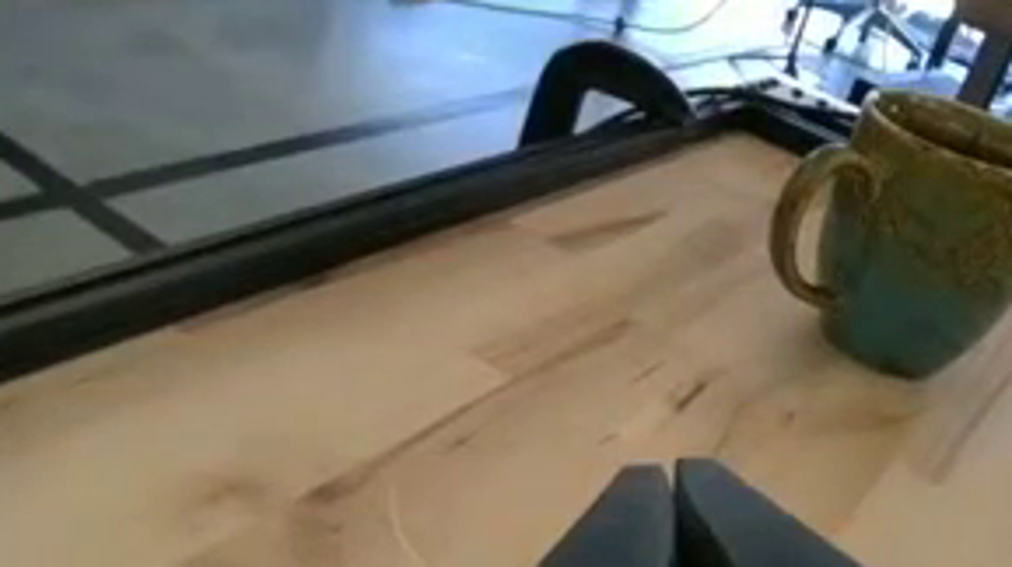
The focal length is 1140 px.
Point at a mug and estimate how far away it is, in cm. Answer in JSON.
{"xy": [957, 187], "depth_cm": 46.8}
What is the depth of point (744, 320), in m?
0.541
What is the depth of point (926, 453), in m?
0.479
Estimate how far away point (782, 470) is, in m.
0.437
